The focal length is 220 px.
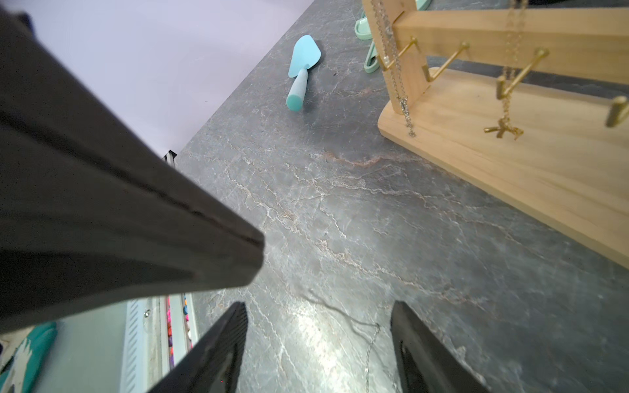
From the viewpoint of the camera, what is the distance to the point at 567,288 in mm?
126

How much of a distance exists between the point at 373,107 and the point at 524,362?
247 mm

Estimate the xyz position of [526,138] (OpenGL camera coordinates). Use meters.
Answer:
(0.156, 0.036, -0.162)

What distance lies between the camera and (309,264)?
8.72 inches

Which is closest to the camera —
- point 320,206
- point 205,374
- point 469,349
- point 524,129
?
point 205,374

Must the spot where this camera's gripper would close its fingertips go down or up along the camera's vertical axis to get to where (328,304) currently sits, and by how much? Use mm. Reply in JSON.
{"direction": "down", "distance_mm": 42}

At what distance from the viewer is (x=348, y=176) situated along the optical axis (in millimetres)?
247

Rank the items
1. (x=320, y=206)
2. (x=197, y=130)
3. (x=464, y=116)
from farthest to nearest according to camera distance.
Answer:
1. (x=197, y=130)
2. (x=320, y=206)
3. (x=464, y=116)

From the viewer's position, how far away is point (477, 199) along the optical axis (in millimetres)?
170

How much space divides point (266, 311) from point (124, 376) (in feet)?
0.758

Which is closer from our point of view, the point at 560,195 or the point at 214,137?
the point at 560,195

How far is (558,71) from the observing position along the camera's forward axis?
111mm

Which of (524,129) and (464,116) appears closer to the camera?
(524,129)

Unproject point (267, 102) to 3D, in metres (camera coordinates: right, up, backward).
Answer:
(-0.097, 0.164, -0.441)

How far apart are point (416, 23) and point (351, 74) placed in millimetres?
187

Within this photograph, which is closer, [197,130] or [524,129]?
[524,129]

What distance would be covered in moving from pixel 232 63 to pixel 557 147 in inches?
25.70

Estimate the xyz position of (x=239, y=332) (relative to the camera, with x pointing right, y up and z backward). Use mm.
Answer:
(-32, -56, -93)

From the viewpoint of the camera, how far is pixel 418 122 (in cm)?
21.7

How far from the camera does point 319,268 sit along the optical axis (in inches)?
8.39

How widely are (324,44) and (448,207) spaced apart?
0.392 meters

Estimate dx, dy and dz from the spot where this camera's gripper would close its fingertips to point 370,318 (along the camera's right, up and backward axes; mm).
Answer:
(41, -42, -75)

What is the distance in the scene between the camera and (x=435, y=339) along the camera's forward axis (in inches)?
2.99

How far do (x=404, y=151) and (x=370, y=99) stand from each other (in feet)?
0.328

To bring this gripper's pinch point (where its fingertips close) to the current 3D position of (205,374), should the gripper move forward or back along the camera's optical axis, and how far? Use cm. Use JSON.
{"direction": "back", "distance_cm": 2.7}

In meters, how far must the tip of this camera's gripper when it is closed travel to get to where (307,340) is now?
0.115

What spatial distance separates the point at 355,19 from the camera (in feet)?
1.353
